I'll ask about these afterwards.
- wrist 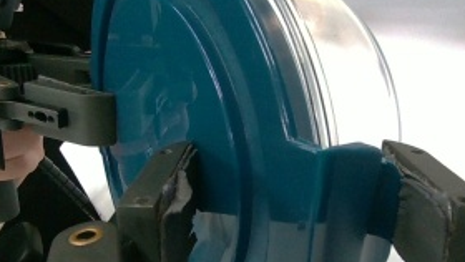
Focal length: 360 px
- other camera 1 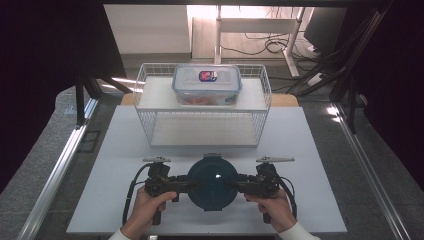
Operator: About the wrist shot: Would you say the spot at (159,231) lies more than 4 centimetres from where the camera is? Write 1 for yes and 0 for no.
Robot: 1
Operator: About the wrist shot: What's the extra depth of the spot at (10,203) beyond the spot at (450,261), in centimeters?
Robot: Depth difference is 18.0 centimetres.
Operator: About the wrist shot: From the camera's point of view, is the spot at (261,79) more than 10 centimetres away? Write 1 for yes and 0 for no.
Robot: 0
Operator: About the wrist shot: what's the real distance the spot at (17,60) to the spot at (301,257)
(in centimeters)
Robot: I'd say 21.1 centimetres.
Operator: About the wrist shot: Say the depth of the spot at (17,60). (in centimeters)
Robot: The camera is 21.9 centimetres from the spot at (17,60).
